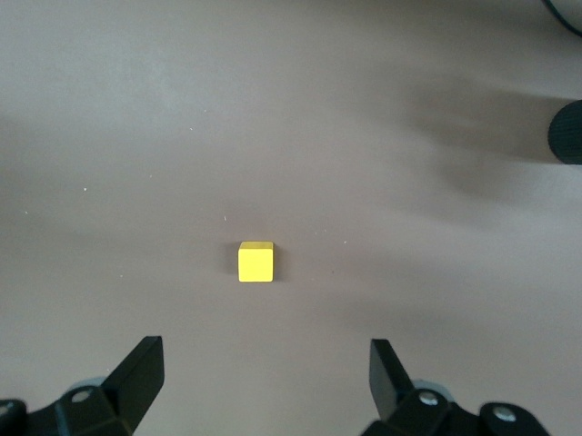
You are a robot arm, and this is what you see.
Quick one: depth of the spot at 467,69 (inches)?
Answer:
20.2 inches
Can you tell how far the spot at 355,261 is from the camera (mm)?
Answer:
563 millimetres
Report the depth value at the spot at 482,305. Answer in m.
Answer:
0.577 metres
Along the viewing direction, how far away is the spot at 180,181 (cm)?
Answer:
54.0 centimetres
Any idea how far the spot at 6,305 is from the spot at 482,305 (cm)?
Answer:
78.5 centimetres
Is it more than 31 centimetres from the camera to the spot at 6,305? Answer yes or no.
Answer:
Yes
